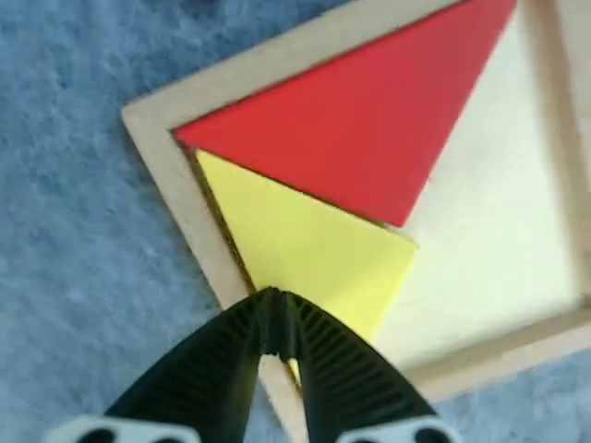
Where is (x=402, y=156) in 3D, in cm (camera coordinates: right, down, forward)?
(2.5, -1.7, 11.0)

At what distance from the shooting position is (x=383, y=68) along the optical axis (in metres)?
0.10

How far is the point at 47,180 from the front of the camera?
11.8 centimetres

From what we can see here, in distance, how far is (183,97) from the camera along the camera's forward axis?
105 mm

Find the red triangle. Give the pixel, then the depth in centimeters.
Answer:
(369, 120), 10.7 centimeters

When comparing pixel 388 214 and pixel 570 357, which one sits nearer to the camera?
pixel 388 214

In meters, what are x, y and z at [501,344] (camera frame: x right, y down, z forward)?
(0.063, 0.040, 0.135)

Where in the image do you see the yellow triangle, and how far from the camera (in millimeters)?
(305,245), 115 millimeters

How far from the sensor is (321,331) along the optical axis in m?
0.10

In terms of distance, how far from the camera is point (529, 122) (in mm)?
116

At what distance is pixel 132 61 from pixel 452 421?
156mm

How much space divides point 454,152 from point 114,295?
111 millimetres

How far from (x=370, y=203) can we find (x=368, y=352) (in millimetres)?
40

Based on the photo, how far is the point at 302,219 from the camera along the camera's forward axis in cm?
11.3

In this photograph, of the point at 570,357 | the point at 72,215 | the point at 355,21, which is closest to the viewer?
the point at 355,21

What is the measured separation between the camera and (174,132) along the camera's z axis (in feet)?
0.35

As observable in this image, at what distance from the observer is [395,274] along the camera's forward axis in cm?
11.6

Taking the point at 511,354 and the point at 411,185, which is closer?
the point at 411,185

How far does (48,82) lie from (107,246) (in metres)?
0.05
